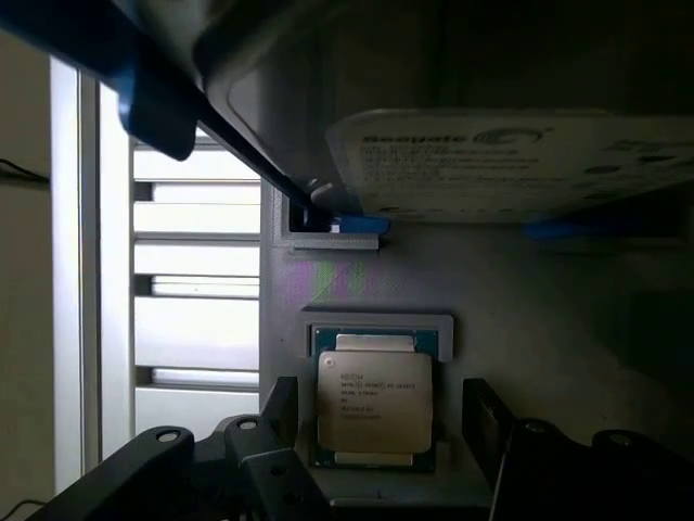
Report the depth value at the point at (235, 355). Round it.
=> Around 18 cm.
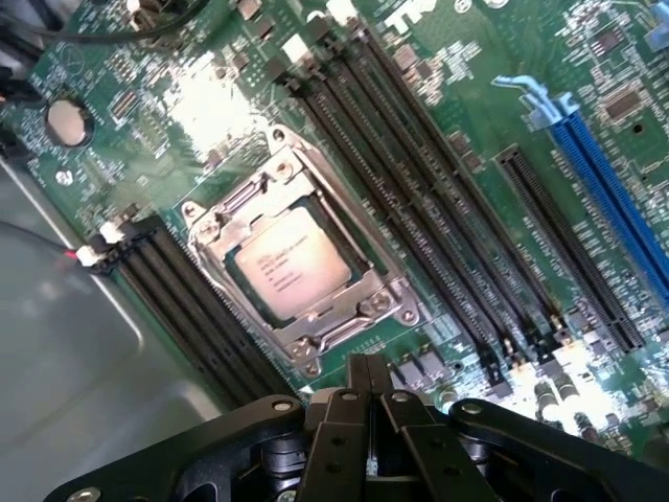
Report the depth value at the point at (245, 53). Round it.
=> Around 17 cm.
